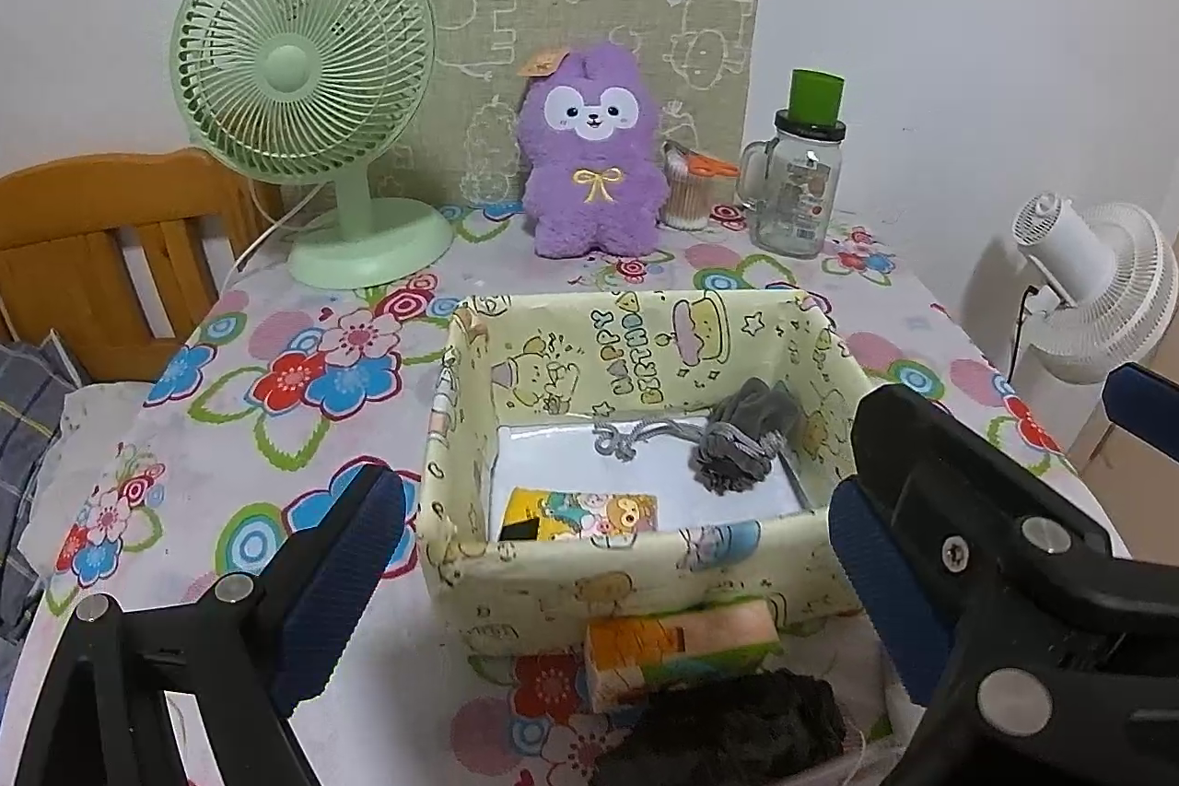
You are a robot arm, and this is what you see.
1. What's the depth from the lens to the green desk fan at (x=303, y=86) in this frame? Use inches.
13.2 in.
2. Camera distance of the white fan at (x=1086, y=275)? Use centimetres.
57.3 cm.
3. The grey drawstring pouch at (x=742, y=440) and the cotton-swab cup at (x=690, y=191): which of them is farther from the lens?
The cotton-swab cup.
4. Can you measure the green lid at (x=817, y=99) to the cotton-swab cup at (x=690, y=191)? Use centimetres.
16.5 cm.
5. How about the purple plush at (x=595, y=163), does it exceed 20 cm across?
No.
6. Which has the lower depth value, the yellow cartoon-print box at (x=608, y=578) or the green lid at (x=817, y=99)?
The yellow cartoon-print box.
